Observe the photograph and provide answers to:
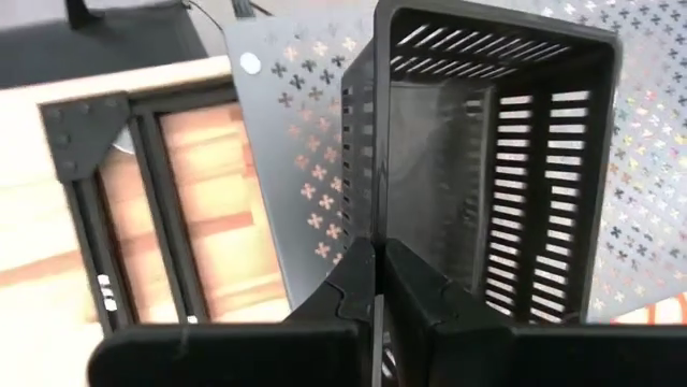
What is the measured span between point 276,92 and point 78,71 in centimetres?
60.8

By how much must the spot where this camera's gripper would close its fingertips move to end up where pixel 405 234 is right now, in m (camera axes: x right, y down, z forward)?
(0.020, 0.001, 0.070)

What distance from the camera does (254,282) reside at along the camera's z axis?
12.02 inches

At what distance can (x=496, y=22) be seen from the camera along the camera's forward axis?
0.372ft

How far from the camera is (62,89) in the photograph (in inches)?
10.92

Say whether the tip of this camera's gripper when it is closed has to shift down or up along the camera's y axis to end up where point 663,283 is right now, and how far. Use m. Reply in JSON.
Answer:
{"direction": "down", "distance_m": 0.038}

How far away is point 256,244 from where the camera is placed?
0.31 metres

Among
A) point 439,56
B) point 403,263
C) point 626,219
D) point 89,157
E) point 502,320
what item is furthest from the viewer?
point 89,157

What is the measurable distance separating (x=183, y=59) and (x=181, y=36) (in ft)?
0.14

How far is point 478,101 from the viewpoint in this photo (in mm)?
184

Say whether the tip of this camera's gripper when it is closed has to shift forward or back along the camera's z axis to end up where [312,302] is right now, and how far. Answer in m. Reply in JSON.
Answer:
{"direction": "back", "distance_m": 0.043}

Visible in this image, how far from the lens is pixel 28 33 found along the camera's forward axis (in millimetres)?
576

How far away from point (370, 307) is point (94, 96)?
300 mm

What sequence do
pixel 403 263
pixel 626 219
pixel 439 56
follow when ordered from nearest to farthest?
pixel 403 263 → pixel 439 56 → pixel 626 219

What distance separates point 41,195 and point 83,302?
0.09 metres

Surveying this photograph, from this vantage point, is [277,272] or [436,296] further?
[277,272]

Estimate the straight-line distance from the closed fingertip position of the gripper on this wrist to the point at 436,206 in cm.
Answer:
8.3

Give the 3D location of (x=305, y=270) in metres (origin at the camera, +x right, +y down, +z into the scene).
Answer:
(-0.021, 0.038, 0.180)

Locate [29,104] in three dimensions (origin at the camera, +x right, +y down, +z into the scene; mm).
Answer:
(-253, -73, 275)

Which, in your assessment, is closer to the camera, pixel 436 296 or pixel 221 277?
pixel 436 296

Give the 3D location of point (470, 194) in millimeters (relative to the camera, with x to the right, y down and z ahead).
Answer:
(66, -1, 186)

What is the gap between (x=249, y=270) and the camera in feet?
1.00

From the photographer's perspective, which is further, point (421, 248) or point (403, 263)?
point (421, 248)

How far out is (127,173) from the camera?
11.25 inches

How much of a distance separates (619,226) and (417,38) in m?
0.19

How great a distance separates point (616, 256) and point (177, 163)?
1.085ft

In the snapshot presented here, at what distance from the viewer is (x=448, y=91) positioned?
0.588 feet
